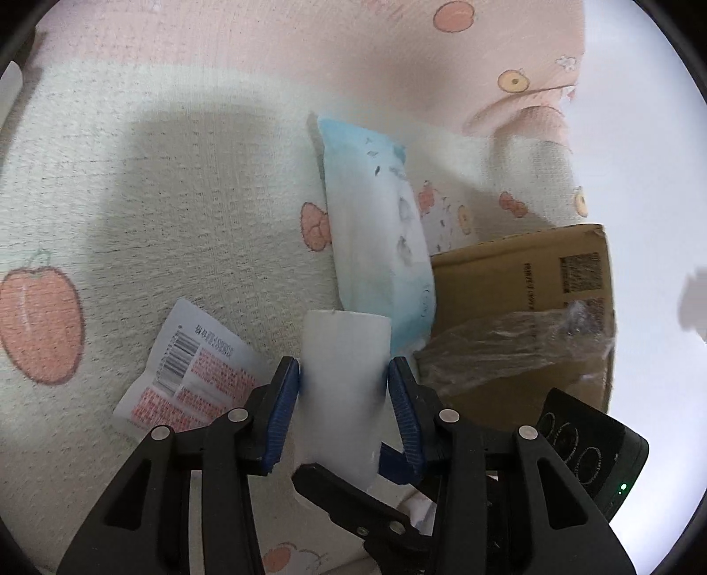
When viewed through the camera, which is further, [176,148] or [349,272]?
[349,272]

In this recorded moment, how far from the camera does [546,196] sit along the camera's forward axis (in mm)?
355

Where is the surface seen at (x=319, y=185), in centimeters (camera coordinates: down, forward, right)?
(-7.6, 17.7, -2.1)

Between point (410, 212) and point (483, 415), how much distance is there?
0.191m

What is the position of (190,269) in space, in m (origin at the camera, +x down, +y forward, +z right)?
(-0.012, 0.111, -0.074)

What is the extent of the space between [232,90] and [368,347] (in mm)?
175

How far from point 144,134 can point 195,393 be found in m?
0.129

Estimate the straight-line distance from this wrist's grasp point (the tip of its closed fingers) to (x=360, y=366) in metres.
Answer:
0.023

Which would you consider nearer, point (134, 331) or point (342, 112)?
point (134, 331)

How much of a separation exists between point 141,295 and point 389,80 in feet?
1.177

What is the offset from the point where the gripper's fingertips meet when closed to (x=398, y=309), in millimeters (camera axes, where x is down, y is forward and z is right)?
(-26, 35, 31)

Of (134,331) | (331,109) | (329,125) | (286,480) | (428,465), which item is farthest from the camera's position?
(331,109)

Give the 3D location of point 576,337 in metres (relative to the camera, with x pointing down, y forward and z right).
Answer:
(0.032, 0.147, 0.169)

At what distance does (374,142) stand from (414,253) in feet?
0.258

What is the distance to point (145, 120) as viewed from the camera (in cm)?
8.8

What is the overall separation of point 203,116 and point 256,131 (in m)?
0.037

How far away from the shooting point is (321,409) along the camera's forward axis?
0.361 ft

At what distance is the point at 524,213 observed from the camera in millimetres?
395

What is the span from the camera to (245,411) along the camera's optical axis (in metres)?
0.078

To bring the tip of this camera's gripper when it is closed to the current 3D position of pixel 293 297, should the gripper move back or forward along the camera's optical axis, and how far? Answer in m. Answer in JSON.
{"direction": "forward", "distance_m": 0.024}

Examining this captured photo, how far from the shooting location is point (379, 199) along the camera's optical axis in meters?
0.151

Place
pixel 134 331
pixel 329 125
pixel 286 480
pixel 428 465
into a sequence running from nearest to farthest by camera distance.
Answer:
pixel 428 465 → pixel 134 331 → pixel 286 480 → pixel 329 125

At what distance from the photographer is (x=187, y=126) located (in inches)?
4.23

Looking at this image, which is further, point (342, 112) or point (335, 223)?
point (342, 112)

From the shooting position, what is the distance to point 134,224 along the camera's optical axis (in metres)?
0.090

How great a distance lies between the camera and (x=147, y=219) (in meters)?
0.095

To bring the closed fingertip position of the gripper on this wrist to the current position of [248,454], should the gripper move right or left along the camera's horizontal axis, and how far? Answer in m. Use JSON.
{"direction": "left", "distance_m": 0.028}
